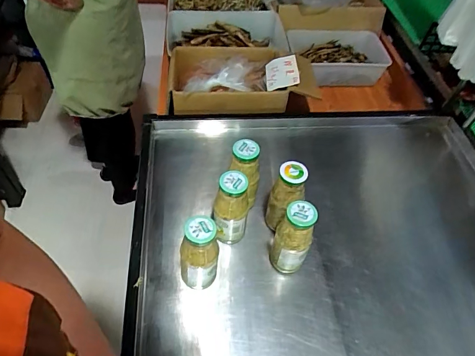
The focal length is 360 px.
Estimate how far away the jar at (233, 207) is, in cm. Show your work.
Edge pixels: (237, 170), (224, 243)
Real span ~ 13.6 cm
Apparent span = sqrt((237 - 224)**2 + (243 - 170)**2) = 74 px
Distance from the camera = focal length * real span / apparent span = 360 * 13.6 / 74 = 66.2 cm
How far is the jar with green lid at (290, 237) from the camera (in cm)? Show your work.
Edge pixels: (305, 201), (281, 273)
Real span ~ 13.4 cm
Apparent span = sqrt((305 - 281)**2 + (273 - 201)**2) = 76 px
Distance from the camera = focal length * real span / apparent span = 360 * 13.4 / 76 = 63.5 cm
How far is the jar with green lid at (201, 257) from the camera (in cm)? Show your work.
Edge pixels: (199, 215), (199, 289)
Real span ~ 12.6 cm
Apparent span = 289 - 215 = 74 px
Distance from the camera = focal length * real span / apparent span = 360 * 12.6 / 74 = 61.3 cm
